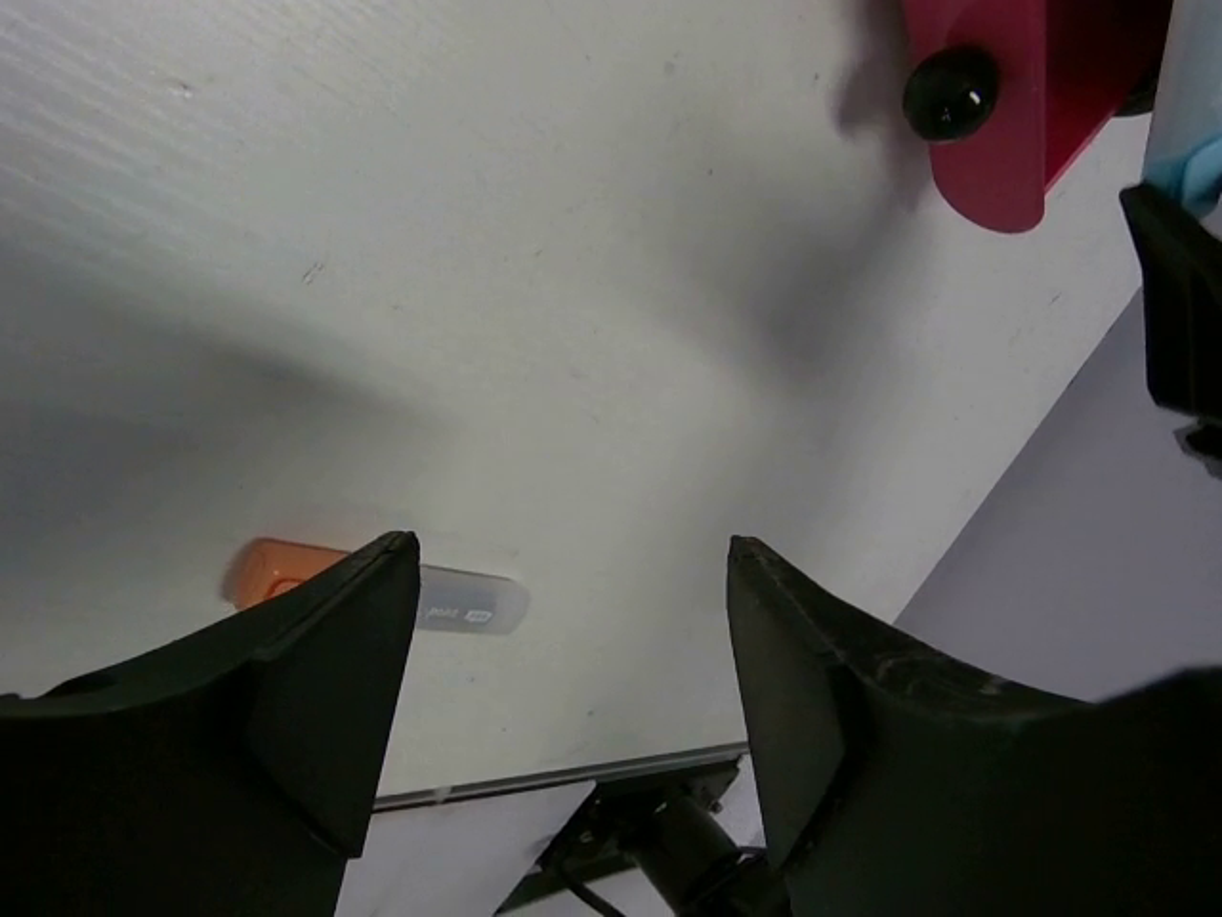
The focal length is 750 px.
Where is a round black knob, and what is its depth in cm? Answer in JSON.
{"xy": [951, 90], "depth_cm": 25.1}
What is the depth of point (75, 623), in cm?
20.0
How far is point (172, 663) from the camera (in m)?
0.082
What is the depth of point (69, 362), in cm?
16.6
